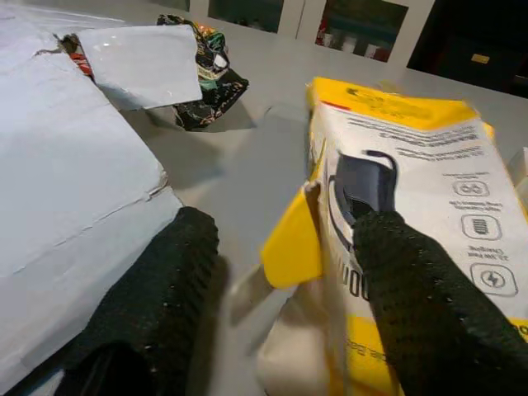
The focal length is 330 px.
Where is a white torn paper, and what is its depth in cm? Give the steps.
Position in the image: (143, 65)
Edges: (93, 71), (194, 63)
Apparent size = sqrt((194 - 93)**2 + (71 - 63)**2) = 101 px
Actual size ~ 4.0 cm
Distance from the camera = focal length * actual size / apparent size = 330 * 4.0 / 101 = 13.1 cm
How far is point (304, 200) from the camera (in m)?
0.10
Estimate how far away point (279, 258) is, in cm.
9.3
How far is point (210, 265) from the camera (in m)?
0.09
